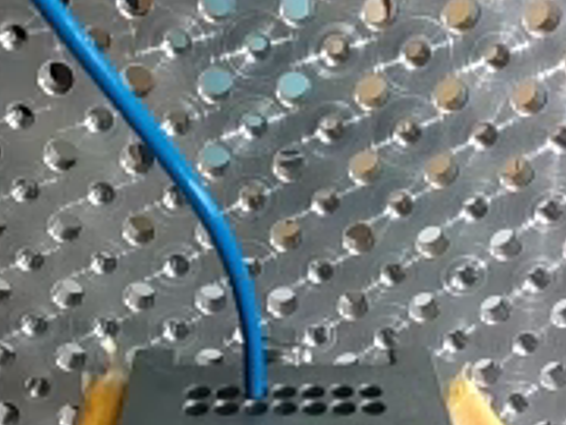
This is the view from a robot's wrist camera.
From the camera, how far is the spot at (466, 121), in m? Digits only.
0.248
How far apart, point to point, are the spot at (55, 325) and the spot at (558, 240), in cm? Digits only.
14.2
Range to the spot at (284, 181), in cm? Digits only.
25.3
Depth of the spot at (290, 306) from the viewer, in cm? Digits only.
26.7
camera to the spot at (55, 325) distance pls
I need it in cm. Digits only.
26.7
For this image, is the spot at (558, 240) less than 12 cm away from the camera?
No
